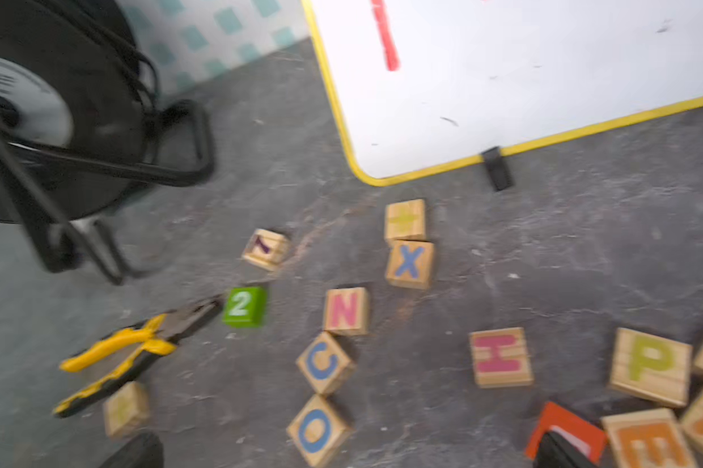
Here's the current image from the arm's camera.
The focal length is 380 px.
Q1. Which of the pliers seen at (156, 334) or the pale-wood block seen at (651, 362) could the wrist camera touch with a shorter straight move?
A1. the pale-wood block

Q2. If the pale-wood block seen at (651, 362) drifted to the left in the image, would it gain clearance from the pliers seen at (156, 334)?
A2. no

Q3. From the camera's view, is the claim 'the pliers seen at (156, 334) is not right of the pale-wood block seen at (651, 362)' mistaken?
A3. no

